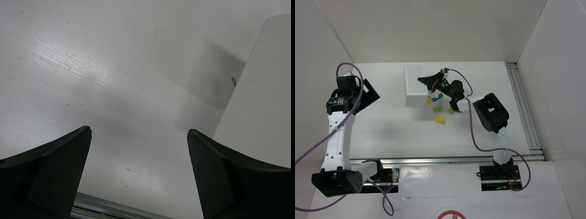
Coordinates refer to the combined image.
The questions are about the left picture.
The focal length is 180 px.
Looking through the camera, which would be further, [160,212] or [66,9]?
[160,212]

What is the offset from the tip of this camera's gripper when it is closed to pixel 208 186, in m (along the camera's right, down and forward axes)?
(0.042, 0.026, -0.049)

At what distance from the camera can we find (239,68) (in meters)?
0.451

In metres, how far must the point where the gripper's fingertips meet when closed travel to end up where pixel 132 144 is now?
0.254

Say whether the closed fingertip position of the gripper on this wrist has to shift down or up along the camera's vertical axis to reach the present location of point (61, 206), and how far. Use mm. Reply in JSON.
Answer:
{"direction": "down", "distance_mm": 37}

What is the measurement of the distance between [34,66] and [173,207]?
44.6 cm

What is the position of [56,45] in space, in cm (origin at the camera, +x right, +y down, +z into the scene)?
(-16.1, -11.9, 32.1)

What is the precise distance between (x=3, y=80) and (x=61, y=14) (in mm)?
152

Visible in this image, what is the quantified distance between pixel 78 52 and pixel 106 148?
200 millimetres

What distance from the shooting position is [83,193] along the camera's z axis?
380mm

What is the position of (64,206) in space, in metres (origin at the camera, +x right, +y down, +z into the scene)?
(-0.048, 0.056, 0.104)

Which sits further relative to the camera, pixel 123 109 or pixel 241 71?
pixel 241 71

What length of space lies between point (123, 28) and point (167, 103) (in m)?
0.180

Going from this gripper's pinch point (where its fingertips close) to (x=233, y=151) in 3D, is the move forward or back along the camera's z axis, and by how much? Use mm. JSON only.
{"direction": "back", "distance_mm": 56}

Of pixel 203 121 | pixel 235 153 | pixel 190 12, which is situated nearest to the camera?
pixel 235 153

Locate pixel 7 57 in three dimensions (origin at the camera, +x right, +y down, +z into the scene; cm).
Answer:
(-23.6, -9.1, 30.1)

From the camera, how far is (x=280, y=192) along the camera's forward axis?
51 millimetres

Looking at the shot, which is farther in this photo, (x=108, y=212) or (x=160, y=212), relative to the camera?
(x=160, y=212)

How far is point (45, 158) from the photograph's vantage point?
0.084 metres

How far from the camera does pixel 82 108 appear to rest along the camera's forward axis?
35.2 cm

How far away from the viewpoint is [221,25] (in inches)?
16.36

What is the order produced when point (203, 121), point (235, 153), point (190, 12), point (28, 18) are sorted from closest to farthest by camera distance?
point (235, 153), point (28, 18), point (190, 12), point (203, 121)

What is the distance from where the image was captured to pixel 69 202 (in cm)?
11.1

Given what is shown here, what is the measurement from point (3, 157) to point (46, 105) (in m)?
0.120

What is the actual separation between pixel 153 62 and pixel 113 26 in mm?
107

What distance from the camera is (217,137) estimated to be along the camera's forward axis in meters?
0.263

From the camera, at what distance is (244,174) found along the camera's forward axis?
64 mm
